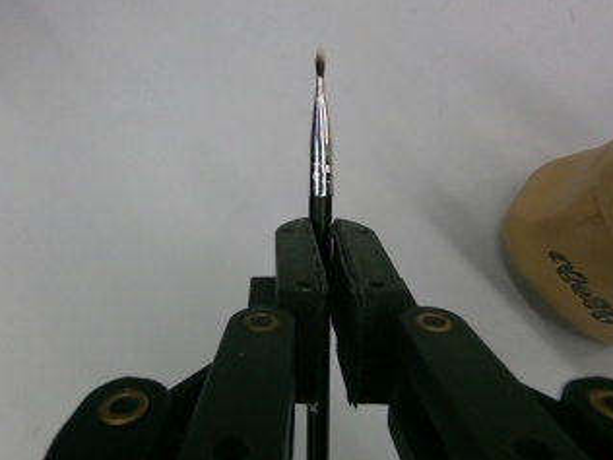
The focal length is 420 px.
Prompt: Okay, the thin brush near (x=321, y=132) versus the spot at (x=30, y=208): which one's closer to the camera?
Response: the thin brush near (x=321, y=132)

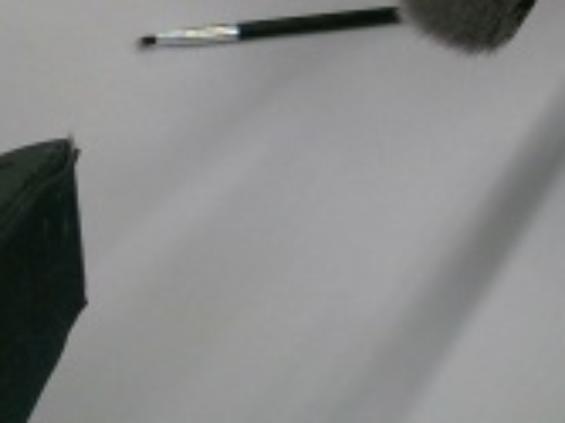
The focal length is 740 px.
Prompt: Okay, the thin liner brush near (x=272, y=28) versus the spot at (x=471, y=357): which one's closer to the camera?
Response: the spot at (x=471, y=357)

